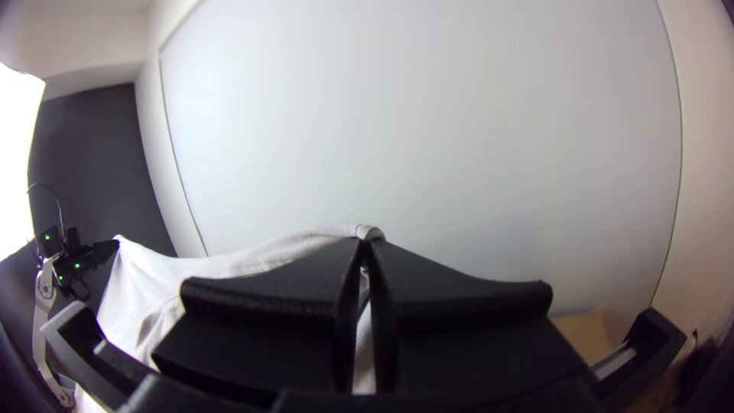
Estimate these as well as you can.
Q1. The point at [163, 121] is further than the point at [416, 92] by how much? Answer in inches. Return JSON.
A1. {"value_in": 19.1}

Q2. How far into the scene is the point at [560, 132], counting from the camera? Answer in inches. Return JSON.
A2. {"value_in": 16.5}

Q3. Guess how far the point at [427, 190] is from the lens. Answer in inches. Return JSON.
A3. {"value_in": 22.5}

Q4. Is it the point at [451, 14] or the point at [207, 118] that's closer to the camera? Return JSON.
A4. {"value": "point at [451, 14]"}

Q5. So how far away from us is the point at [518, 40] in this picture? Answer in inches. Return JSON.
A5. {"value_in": 15.8}

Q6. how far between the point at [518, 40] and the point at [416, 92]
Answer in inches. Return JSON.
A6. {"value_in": 9.7}

